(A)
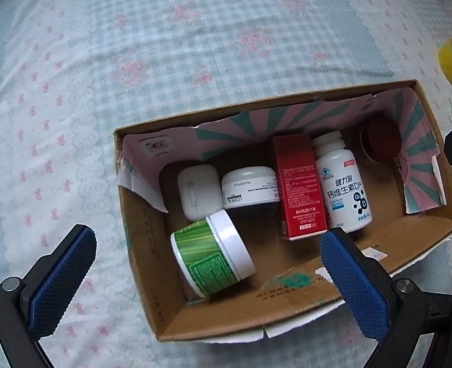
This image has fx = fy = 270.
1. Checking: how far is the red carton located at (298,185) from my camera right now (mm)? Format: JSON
{"estimate_mm": 254}
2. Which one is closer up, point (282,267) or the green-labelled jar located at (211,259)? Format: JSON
{"estimate": "green-labelled jar located at (211,259)"}
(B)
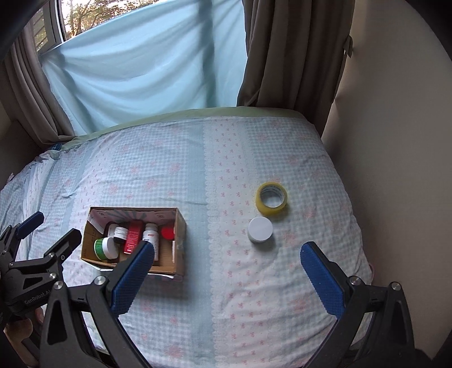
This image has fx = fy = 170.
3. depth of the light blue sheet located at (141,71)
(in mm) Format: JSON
{"estimate_mm": 696}
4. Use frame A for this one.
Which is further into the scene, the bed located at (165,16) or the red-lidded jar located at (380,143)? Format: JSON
{"estimate": "bed"}
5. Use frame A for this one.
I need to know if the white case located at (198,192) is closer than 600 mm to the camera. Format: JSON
{"estimate": true}
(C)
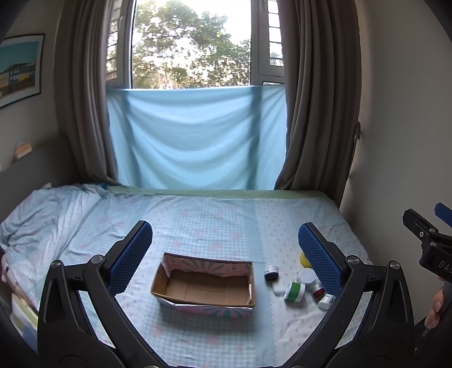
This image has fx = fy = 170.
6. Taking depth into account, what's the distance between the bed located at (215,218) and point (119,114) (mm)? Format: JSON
{"estimate_mm": 1006}
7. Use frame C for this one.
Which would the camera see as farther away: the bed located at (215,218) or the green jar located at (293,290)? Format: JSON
{"estimate": "bed"}
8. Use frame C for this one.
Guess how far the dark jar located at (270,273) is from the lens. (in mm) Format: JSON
{"estimate_mm": 529}
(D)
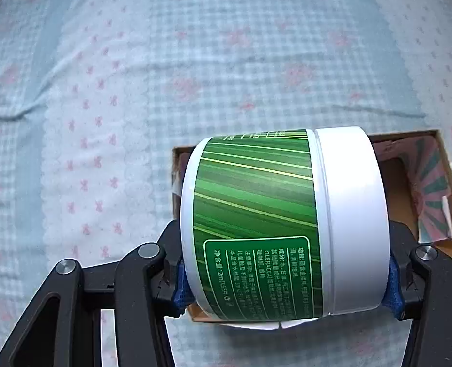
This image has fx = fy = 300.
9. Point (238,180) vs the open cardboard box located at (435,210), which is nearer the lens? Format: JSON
{"estimate": "point (238,180)"}
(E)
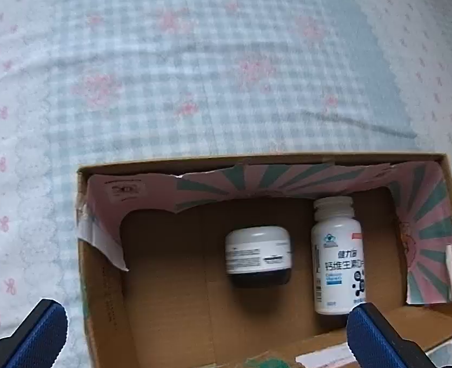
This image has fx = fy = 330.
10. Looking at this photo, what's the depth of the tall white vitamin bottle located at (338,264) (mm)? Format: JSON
{"estimate_mm": 271}
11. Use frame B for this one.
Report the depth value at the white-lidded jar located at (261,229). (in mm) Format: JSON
{"estimate_mm": 448}
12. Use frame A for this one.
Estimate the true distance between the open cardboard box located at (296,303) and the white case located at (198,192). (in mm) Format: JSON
{"estimate_mm": 141}
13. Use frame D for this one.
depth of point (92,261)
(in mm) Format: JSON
{"estimate_mm": 363}
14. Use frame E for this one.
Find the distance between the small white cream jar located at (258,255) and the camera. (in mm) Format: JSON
{"estimate_mm": 252}
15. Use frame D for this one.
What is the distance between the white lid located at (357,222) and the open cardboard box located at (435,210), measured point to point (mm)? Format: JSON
{"estimate_mm": 329}
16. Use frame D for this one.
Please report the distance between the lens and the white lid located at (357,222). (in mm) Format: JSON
{"estimate_mm": 73}
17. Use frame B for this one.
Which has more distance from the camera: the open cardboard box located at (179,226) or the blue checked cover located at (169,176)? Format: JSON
{"estimate": "blue checked cover"}
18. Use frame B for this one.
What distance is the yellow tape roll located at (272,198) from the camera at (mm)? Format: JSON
{"estimate_mm": 533}
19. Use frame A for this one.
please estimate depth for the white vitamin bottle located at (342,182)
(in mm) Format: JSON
{"estimate_mm": 252}
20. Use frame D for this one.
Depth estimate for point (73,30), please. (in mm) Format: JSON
{"estimate_mm": 429}
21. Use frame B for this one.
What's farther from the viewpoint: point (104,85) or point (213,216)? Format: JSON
{"estimate": "point (104,85)"}
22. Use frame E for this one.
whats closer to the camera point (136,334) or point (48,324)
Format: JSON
{"estimate": "point (48,324)"}
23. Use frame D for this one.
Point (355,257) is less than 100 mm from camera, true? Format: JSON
{"estimate": true}
